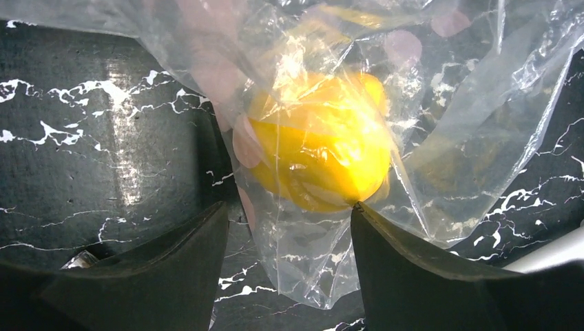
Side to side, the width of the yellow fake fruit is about 0.06 m.
